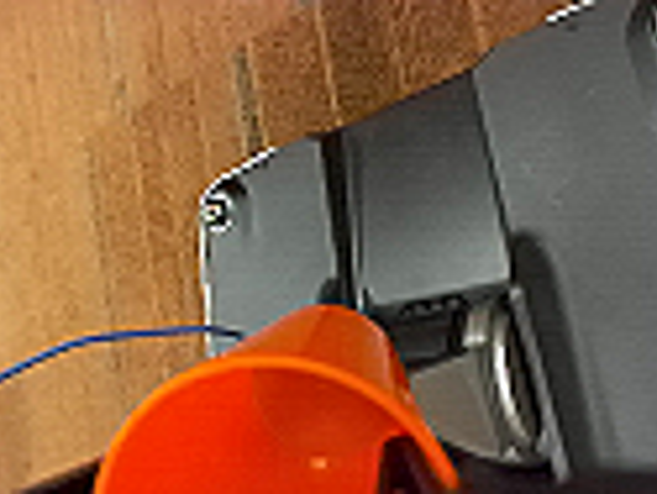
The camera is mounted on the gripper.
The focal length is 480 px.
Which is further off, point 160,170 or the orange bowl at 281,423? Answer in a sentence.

It's point 160,170.

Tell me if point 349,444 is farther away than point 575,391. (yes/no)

No

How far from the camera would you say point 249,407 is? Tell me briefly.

Somewhere near 151 mm.

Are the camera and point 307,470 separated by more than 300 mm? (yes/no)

No

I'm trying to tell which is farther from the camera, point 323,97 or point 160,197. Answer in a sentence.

I think point 160,197.

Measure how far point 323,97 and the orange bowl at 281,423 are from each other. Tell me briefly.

Around 809 mm, point to point.

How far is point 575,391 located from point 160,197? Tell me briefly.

approx 1005 mm

